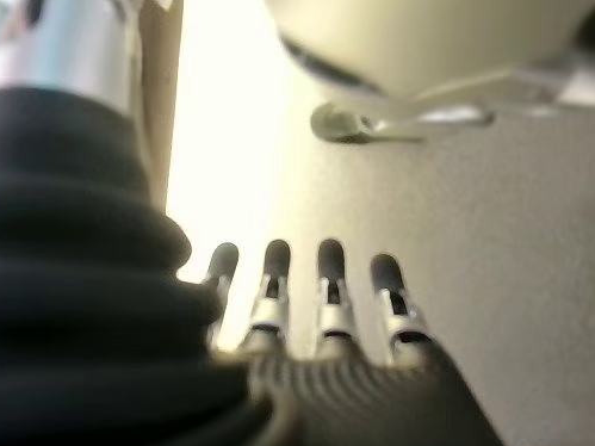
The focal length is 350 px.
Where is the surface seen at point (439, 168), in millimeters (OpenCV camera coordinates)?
(223, -87, 568)

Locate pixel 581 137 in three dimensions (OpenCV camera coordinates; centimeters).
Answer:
(41.6, -12.6, 53.6)

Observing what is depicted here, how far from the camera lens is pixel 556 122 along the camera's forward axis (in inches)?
21.14

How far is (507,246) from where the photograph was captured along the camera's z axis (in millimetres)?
572

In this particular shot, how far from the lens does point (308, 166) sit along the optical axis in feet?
1.95

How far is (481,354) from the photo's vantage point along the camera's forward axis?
1.973 feet

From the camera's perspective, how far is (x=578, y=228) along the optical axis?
21.76 inches

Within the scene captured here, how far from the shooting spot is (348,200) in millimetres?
594

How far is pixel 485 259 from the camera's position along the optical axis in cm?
57.9

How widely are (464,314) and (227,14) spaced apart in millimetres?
613

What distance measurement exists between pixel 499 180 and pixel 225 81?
45.6 cm

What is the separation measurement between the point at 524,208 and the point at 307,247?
33.9 cm

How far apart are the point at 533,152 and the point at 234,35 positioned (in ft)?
1.63

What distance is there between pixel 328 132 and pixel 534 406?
55.5 centimetres

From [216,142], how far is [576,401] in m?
0.71

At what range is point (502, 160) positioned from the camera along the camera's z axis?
0.55 metres

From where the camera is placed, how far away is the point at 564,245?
22.00 inches

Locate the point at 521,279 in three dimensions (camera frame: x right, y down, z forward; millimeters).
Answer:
(349, 87, 575)
